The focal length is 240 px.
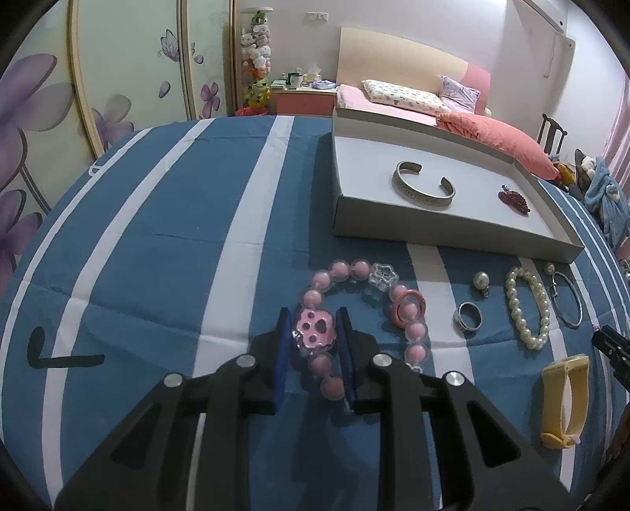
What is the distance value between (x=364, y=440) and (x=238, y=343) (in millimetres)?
83

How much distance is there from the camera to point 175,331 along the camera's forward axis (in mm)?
118

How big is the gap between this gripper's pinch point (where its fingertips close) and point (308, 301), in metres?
0.01

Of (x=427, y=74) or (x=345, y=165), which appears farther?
(x=427, y=74)

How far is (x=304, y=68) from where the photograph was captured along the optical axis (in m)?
1.59

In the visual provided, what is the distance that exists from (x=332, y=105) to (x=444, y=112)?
2.849 ft

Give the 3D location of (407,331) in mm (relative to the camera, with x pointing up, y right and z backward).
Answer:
(-42, 52, -124)

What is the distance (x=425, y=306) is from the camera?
0.13m

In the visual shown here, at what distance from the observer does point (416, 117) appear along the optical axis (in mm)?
1320

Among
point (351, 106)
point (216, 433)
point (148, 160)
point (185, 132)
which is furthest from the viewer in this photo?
point (351, 106)

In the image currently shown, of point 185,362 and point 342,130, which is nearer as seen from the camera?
point 185,362

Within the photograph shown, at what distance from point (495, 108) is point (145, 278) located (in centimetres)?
293.7

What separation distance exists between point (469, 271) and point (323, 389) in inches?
5.50

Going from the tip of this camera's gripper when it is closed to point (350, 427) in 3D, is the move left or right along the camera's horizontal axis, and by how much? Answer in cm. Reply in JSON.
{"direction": "right", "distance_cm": 1.8}

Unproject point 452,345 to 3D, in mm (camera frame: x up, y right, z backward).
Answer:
(-55, 84, -124)

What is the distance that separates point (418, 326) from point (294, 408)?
79mm

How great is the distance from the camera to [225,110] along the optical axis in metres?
1.62

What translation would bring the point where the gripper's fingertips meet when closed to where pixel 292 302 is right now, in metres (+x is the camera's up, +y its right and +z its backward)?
(0.008, -0.012, -0.007)

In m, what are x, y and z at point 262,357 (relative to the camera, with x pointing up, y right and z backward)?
(-0.035, -0.018, -0.077)

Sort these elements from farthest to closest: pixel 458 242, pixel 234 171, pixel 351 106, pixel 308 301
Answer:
pixel 351 106
pixel 234 171
pixel 458 242
pixel 308 301

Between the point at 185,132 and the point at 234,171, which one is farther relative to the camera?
the point at 185,132

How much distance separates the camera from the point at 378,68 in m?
1.51

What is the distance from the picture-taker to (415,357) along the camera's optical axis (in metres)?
0.11

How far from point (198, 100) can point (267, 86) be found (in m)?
0.66

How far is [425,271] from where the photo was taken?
0.517 ft

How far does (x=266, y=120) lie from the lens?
31.5 centimetres

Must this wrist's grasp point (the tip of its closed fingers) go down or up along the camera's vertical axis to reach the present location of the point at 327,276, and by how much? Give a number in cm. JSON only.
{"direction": "up", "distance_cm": 2.3}
